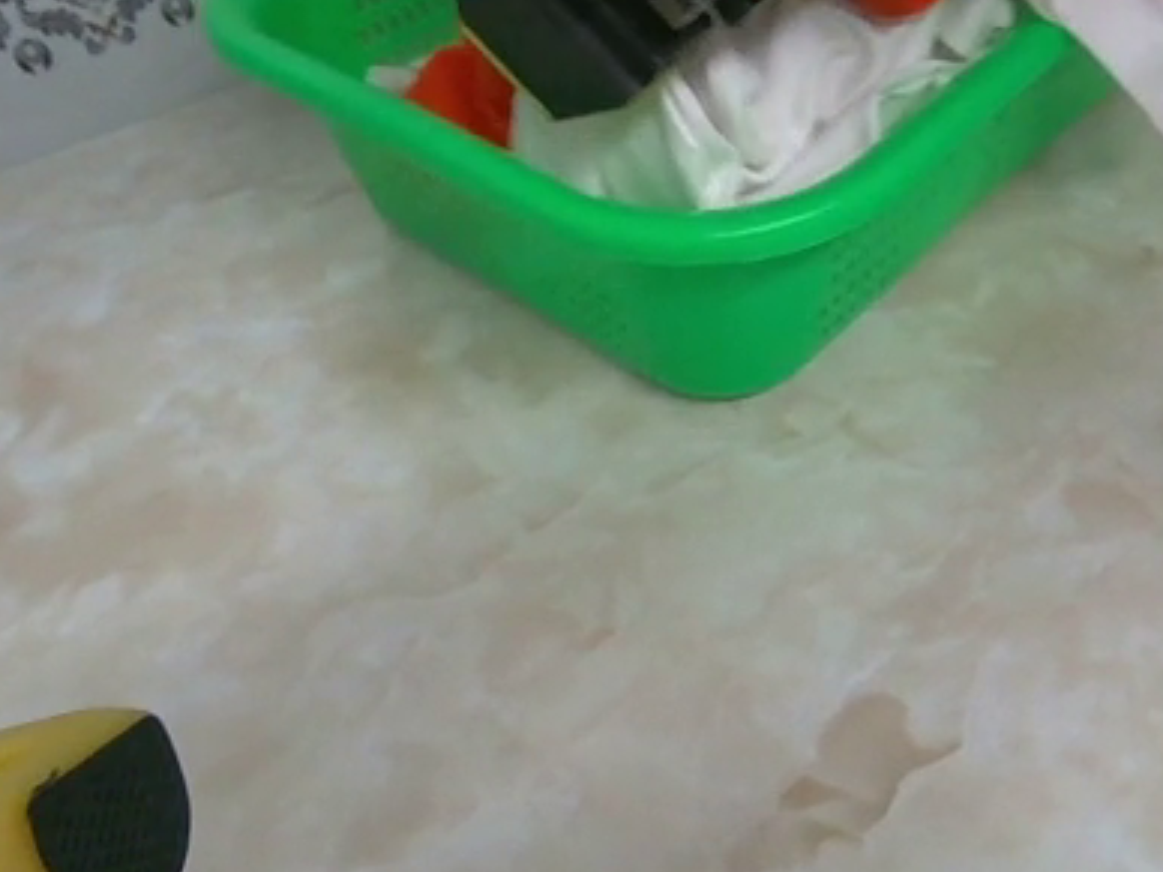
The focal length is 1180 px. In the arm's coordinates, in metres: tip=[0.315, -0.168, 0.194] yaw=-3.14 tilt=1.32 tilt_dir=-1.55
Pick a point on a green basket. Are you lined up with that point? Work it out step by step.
Green basket: at (714, 307)
Where the gripper would land, going straight down: below the picture
Gap right in the picture ≈ -0.019 m
Gap up in the picture ≈ 0.211 m
Picture right, in the arm's axes = (cos(yaw), sin(yaw)) = (cos(-3.14), sin(-3.14)) = (-1.000, -0.002)
Picture up, in the arm's axes = (-sin(yaw), cos(yaw)) = (0.002, -1.000)
Move = gap right * picture right + gap up * picture up = -0.019 * (-1.000, -0.002) + 0.211 * (0.002, -1.000) = (0.019, -0.211) m
Goal = tip + move = (0.315, -0.168) + (0.019, -0.211) = (0.334, -0.379) m
Length of the move = sqrt(0.019^2 + (-0.211)^2) = 0.212 m
Lined up (within 0.02 m)? 0.212 >= 0.02, so no
